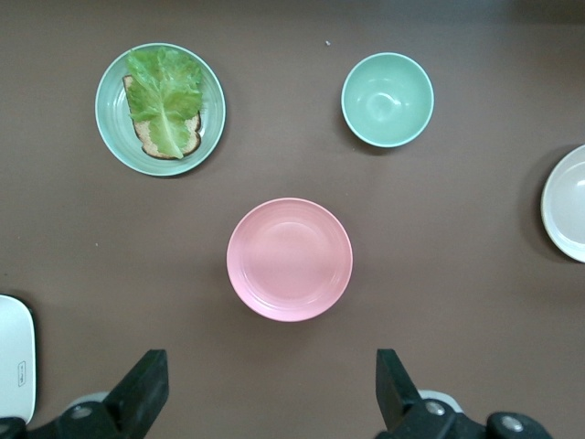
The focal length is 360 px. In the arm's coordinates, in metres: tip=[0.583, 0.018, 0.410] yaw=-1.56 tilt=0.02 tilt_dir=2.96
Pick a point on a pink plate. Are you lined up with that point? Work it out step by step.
Pink plate: at (289, 249)
Spot straight below the gripper: (290, 233)
Error right in the picture ~ -0.002 m
Error up in the picture ~ -0.026 m
Picture right, in the arm's axes = (cos(yaw), sin(yaw)) = (cos(-1.56), sin(-1.56)) = (0.011, -1.000)
Picture up, in the arm's axes = (-sin(yaw), cos(yaw)) = (1.000, 0.011)
Move = error right * picture right + error up * picture up = -0.002 * (0.011, -1.000) + (-0.026) * (1.000, 0.011) = (-0.026, 0.002) m
New position = tip + move = (0.583, 0.018) + (-0.026, 0.002) = (0.557, 0.020) m
Length of the move = sqrt((-0.026)**2 + 0.002**2) = 0.026 m
Lined up (within 0.02 m)? 0.026 >= 0.02, so no
